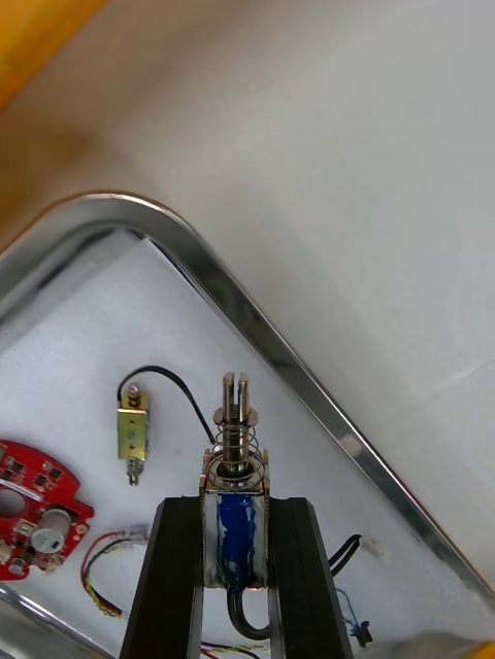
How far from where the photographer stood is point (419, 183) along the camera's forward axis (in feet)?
0.567

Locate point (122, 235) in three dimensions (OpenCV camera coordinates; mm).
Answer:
(-48, -35, 170)

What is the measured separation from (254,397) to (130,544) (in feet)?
0.407

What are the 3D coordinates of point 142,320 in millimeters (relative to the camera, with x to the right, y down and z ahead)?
(-43, 1, 186)

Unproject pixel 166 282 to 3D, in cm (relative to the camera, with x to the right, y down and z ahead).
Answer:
(-3.1, -1.6, 17.9)

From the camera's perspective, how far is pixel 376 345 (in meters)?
0.203

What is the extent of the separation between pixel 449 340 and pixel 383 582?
171 mm

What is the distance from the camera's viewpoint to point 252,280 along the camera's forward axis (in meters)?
0.186

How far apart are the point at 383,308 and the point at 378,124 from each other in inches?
3.21

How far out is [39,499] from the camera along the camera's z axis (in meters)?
0.217

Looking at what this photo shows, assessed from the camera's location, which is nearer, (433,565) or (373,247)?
(373,247)

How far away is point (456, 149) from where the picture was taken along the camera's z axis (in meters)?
0.168

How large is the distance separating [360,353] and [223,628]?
0.219 meters

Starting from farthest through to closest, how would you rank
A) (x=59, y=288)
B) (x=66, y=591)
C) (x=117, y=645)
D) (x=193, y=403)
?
1. (x=117, y=645)
2. (x=66, y=591)
3. (x=193, y=403)
4. (x=59, y=288)

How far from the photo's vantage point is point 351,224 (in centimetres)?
17.8

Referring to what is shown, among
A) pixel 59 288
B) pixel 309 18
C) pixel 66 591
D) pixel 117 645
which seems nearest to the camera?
pixel 309 18

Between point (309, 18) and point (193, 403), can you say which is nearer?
point (309, 18)

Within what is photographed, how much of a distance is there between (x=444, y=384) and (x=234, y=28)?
0.630 ft

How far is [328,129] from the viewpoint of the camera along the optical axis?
16.3 cm

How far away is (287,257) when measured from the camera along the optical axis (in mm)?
183

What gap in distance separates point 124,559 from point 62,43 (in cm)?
26.7

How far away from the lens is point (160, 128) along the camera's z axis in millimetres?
160

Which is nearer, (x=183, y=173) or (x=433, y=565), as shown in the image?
(x=183, y=173)
